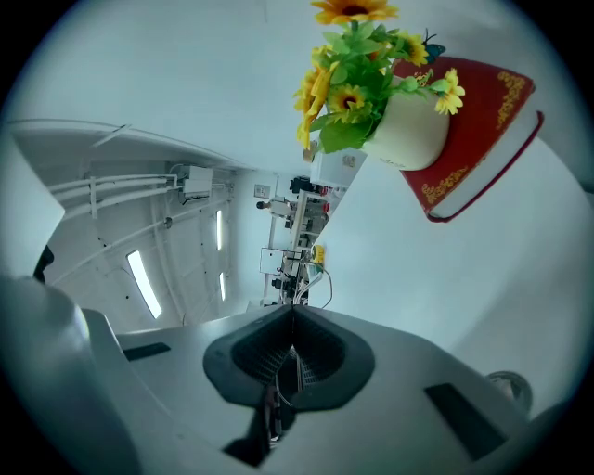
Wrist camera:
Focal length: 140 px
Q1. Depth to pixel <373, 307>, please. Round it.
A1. About 26 centimetres.

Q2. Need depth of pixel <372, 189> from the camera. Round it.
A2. About 32 centimetres.

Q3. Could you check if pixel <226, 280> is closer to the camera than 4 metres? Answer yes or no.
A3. No.

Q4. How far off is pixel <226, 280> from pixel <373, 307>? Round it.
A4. About 693 centimetres.

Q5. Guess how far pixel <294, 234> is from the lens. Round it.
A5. About 263 centimetres.

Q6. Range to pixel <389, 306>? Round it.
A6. About 21 centimetres.

